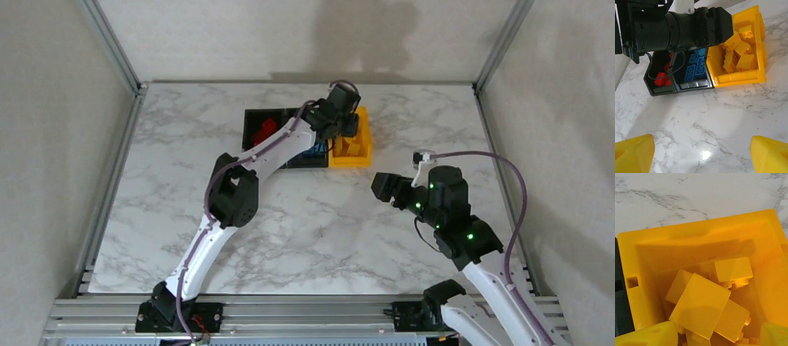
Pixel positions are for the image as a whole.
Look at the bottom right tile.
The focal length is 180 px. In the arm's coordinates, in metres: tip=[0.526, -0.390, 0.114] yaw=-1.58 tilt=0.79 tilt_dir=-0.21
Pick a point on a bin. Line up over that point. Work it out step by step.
Bin: pixel (709, 225)
Spot straight below the gripper: (707, 328)
Error right in the picture: about -0.005 m
Error up in the picture: about 0.073 m
Picture right, in the arm's axes = (cos(yaw), sin(yaw)) = (cos(-1.58), sin(-1.58)) = (-0.009, -1.000)
Picture up, in the arm's axes = (-sin(yaw), cos(yaw)) = (1.000, -0.009)
Move = error right * picture right + error up * picture up = -0.005 * (-0.009, -1.000) + 0.073 * (1.000, -0.009) = (0.073, 0.004) m
Target = tip + move = (0.526, -0.390) + (0.073, 0.004) = (0.599, -0.386) m
Length of the move = sqrt(0.073^2 + 0.004^2) = 0.073 m
Lined up already (within 0.02 m)? 0.073 >= 0.02, so no
